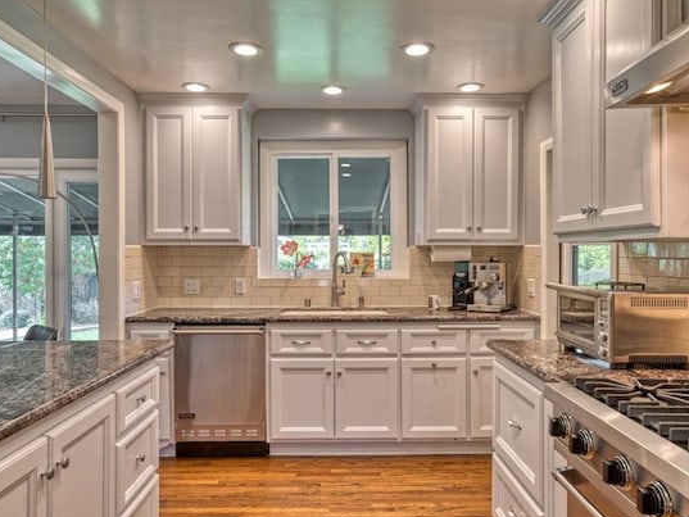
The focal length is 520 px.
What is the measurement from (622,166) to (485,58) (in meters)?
1.44

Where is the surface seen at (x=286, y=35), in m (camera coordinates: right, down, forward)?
(-0.29, -1.11, 2.62)

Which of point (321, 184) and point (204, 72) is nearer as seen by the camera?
point (204, 72)

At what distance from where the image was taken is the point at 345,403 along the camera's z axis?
3.36m

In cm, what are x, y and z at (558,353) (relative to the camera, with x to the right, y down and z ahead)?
(85, 38, 208)

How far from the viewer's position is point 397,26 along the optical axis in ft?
8.24

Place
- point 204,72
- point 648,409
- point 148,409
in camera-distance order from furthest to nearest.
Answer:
point 204,72 → point 148,409 → point 648,409

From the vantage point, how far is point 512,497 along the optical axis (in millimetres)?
2057

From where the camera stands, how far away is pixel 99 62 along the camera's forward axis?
117 inches

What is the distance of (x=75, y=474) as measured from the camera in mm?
1507

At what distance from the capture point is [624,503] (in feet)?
3.76

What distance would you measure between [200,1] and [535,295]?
2605 millimetres

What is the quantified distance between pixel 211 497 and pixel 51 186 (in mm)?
1880

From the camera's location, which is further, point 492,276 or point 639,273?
point 492,276

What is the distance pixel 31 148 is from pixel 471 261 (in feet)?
11.1

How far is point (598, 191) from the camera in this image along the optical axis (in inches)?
75.7

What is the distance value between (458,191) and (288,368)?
1.66 metres

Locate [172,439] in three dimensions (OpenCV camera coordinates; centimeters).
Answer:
(-110, 116, 334)

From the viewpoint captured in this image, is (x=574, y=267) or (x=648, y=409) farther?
(x=574, y=267)

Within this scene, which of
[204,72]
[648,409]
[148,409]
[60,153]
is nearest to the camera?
[648,409]

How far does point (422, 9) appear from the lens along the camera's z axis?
2.35 m

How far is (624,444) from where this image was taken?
1128 mm

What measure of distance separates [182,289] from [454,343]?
79.9 inches
